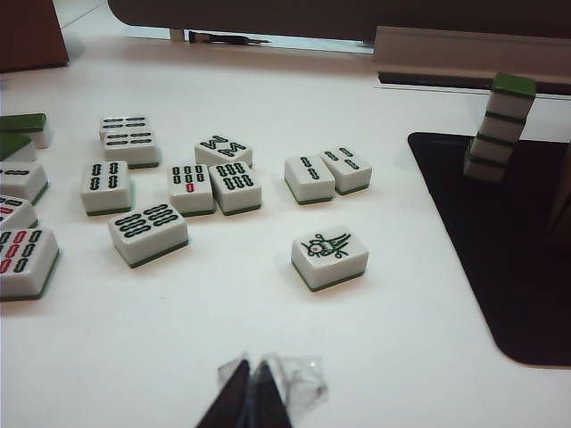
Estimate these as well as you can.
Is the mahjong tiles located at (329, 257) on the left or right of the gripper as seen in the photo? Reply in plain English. I'm going with right.
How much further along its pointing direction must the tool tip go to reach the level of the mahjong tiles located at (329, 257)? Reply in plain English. Roughly 0.153 meters ahead of the tips.
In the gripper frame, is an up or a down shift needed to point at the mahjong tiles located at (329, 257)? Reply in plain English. Go down.
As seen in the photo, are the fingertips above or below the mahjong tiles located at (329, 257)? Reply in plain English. In the photo, the fingertips are below the mahjong tiles located at (329, 257).
